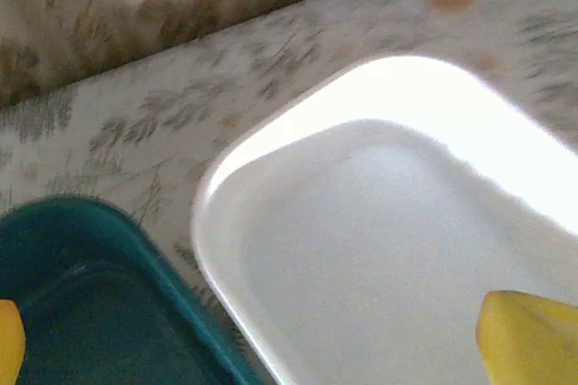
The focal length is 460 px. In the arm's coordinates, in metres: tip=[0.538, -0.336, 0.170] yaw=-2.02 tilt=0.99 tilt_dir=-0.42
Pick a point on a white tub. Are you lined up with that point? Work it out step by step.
White tub: pixel (389, 222)
Where the gripper would land if it went straight down: (260, 367)
Error right in the picture ≈ 0.073 m
Error up in the picture ≈ 0.079 m
Picture right, in the arm's axes = (cos(yaw), sin(yaw)) = (cos(-2.02), sin(-2.02)) = (-0.434, -0.901)
Picture up, in the arm's axes = (-sin(yaw), cos(yaw)) = (0.901, -0.434)
Move = error right × picture right + error up × picture up = 0.073 × (-0.434, -0.901) + 0.079 × (0.901, -0.434) = (0.039, -0.100) m
Target = tip + move = (0.538, -0.336) + (0.039, -0.100) = (0.577, -0.436) m
Length of the move = √(0.039² + (-0.100)²) = 0.107 m
Lined up (within 0.02 m)? 0.107 ≥ 0.02, so no
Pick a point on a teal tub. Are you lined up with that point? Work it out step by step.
Teal tub: pixel (94, 281)
Where the gripper would land if it went straight down: (260, 367)
Error right in the picture ≈ -0.091 m
Error up in the picture ≈ 0.050 m
Picture right, in the arm's axes = (cos(yaw), sin(yaw)) = (cos(-2.02), sin(-2.02)) = (-0.434, -0.901)
Picture up, in the arm's axes = (-sin(yaw), cos(yaw)) = (0.901, -0.434)
Move = error right × picture right + error up × picture up = -0.091 × (-0.434, -0.901) + 0.050 × (0.901, -0.434) = (0.085, 0.060) m
Target = tip + move = (0.538, -0.336) + (0.085, 0.060) = (0.623, -0.276) m
Length of the move = √(0.085² + 0.060²) = 0.104 m
Lined up (within 0.02 m)? 0.104 ≥ 0.02, so no
